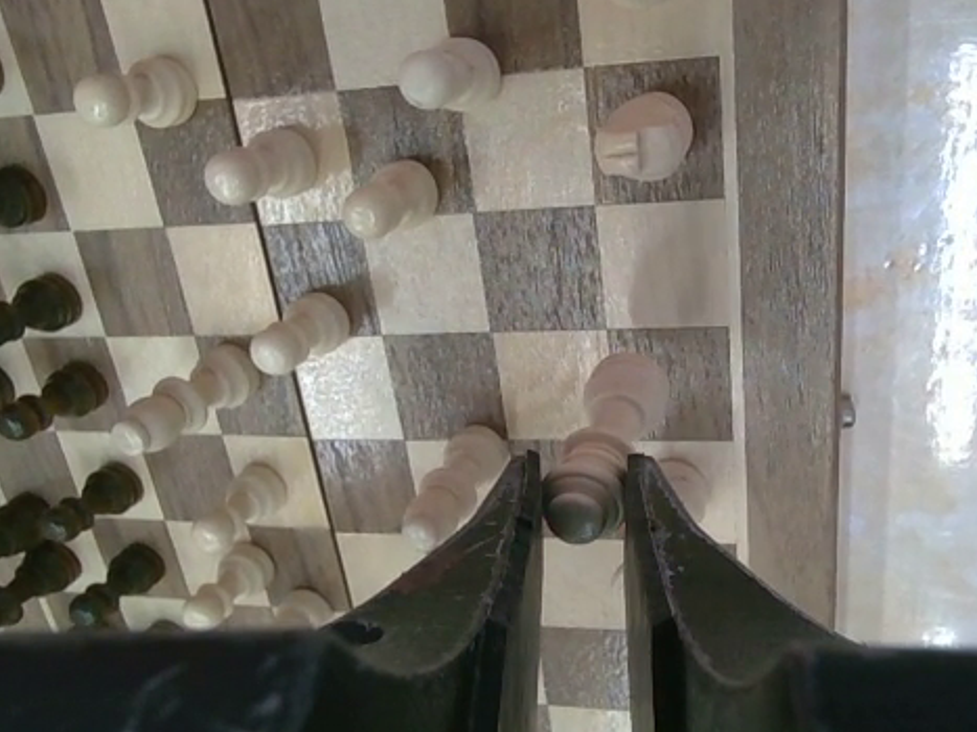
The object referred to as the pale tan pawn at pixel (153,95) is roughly 0.027 meters long.
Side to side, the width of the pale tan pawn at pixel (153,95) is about 0.013 meters.
